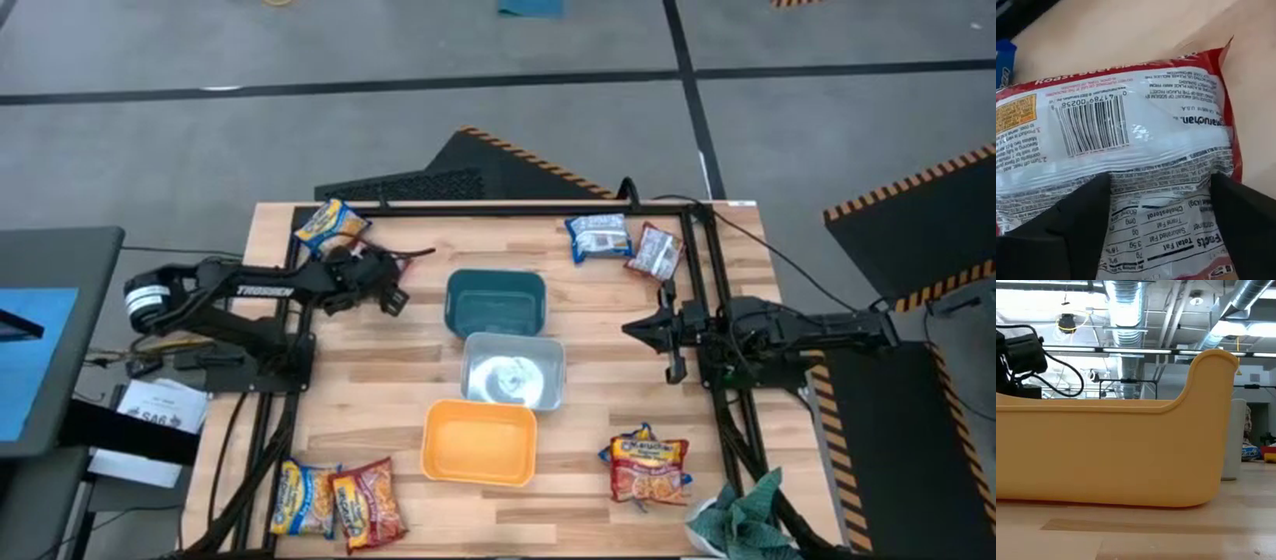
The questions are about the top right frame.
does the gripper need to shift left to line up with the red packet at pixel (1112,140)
yes
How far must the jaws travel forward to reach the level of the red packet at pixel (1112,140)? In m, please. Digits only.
0.005
